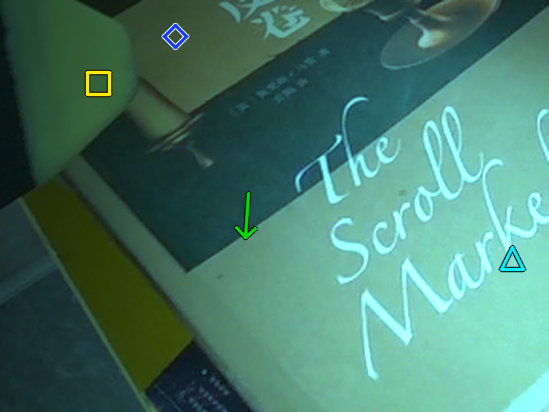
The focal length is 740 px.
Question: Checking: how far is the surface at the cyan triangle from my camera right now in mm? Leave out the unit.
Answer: 138

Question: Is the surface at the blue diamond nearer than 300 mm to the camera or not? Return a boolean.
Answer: True

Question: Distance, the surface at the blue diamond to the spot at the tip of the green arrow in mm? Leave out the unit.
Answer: 80

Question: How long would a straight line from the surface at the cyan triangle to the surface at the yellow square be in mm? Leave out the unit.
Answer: 83

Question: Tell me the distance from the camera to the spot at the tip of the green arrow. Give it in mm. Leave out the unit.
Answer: 152

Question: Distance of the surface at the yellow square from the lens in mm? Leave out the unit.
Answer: 134

